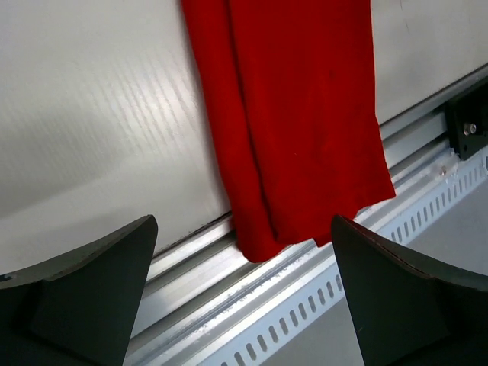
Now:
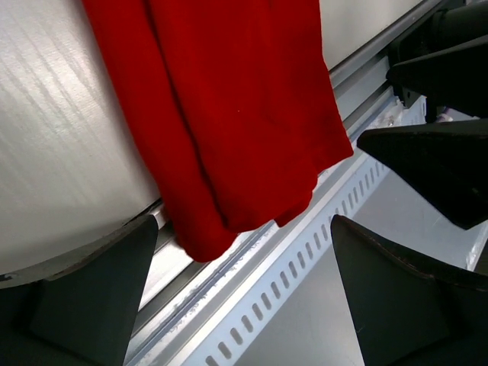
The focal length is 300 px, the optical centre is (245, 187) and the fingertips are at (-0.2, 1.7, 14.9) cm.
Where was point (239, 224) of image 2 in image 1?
[285, 238]
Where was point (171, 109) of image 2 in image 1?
[246, 147]
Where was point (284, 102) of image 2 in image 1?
[334, 149]
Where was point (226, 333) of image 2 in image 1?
[265, 329]
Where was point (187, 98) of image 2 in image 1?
[258, 141]
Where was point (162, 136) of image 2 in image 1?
[237, 166]
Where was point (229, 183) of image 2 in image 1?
[281, 206]
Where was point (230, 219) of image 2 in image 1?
[279, 233]
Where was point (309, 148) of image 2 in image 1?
[352, 187]
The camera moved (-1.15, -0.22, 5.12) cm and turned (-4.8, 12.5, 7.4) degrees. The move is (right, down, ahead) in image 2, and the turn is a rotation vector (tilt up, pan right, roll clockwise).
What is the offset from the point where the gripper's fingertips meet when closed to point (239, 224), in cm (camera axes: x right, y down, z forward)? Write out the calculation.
In image 1: (285, 238)
Lens distortion: small
Without the rotation = (285, 238) rotated by (4.8, -12.5, -7.4) degrees = (224, 211)
Shift in x = 224 − 239 = -15 px
Pixels from centre = 224 − 245 = -21 px
Depth = (focal length × move right − pixels from centre × move ahead) / shift = (300 × (-1.15) − (-21) × 5.12) / (-15) = (-345 − (-107.52)) / (-15) = -237.48 / (-15) = 15.8 cm
Right of the camera = (x − centre x) × depth / focal length = (239 − 245) × 15.8 / 300 = -0.3 cm
Down from the camera = (y − centre y) × depth / focal length = (224 − 187) × 15.8 / 300 = 1.9 cm
From the fingertips = (right, down, depth) − fingertips = (-0.3, 1.9, 15.8) − (-0.2, 1.7, 14.9) = (-0.1, 0.2, 0.9) cm
Would closing now pinch that exact spot? yes
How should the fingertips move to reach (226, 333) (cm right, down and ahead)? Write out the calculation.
In image 1: (265, 329)
Lens distortion: small
Without the rotation = (265, 329) rotated by (4.8, -12.5, -7.4) degrees = (216, 300)
Shift in y = 300 − 333 = -33 px
Pixels from centre = 300 − 187 = 113 px
Depth = (focal length × move down − pixels from centre × move ahead) / shift = (300 × (-0.22) − 113 × 5.12) / (-33) = (-66 − 578.56) / (-33) = -644.56 / (-33) = 19.5 cm
Right of the camera = (x − centre x) × depth / focal length = (226 − 245) × 19.5 / 300 = -1.2 cm
Down from the camera = (y − centre y) × depth / focal length = (333 − 187) × 19.5 / 300 = 9.5 cm
From the fingertips = (right, down, depth) − fingertips = (-1.2, 9.5, 19.5) − (-0.2, 1.7, 14.9) = (-1.0, 7.8, 4.6) cm
Would closing now pinch that exact spot? no
